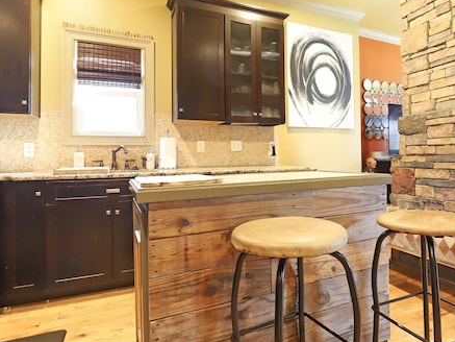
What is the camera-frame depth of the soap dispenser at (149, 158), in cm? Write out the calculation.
Opposite edges: (150, 147), (149, 170)
Actual size across the line of sight ~ 21.3 cm
Size in pixels = sqrt((150 - 149)**2 + (170 - 147)**2) = 23 px
Focal length ~ 300 px
Depth = focal length * actual size / size in pixels = 300 * 21.3 / 23 = 277.8 cm
